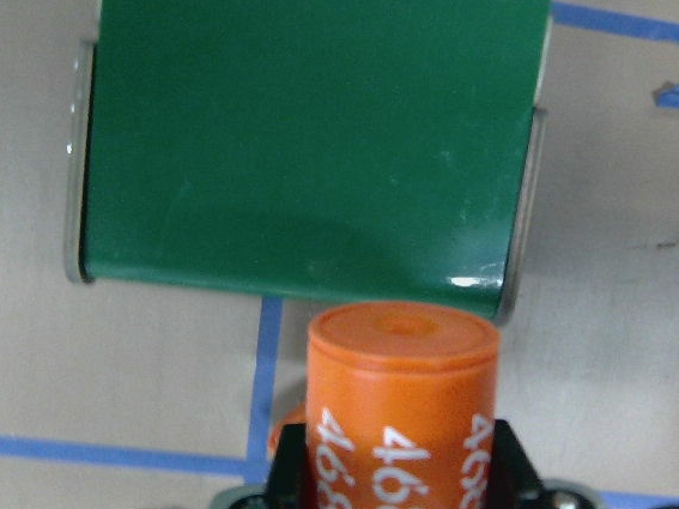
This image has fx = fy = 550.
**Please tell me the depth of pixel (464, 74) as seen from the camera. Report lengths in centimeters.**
19.0 cm

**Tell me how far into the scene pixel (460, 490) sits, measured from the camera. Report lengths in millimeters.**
127 mm

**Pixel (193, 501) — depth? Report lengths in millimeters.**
282 mm

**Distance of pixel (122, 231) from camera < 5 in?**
no

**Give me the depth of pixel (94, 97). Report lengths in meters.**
0.186 m

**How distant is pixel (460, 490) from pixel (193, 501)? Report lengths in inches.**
7.8 in

